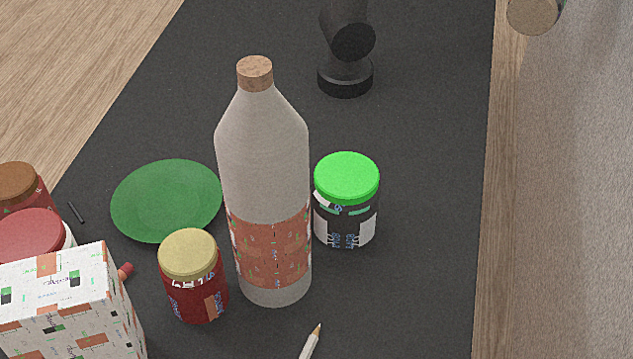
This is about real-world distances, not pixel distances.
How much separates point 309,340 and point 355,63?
1.460ft

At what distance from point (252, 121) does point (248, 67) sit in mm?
46

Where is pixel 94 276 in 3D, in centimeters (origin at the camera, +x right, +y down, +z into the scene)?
(-19.4, 8.5, 53.4)

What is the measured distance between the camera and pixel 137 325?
65.2 cm

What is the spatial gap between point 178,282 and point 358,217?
21.8 centimetres

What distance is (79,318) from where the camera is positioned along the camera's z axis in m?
0.528

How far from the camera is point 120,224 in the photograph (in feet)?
2.544

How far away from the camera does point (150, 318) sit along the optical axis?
0.702 m

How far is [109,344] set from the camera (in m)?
0.569

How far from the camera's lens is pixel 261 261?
644mm

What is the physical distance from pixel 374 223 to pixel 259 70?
307 millimetres

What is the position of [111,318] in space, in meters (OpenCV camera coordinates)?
(-0.182, 0.123, 0.542)

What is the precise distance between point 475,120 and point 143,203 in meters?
0.495

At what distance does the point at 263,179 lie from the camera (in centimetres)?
55.1

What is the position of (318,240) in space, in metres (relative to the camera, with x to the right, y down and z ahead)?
(0.003, 0.077, 0.777)

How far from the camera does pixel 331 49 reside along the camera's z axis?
35.16 inches

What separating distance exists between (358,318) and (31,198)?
396mm

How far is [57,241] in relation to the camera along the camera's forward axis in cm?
64.7
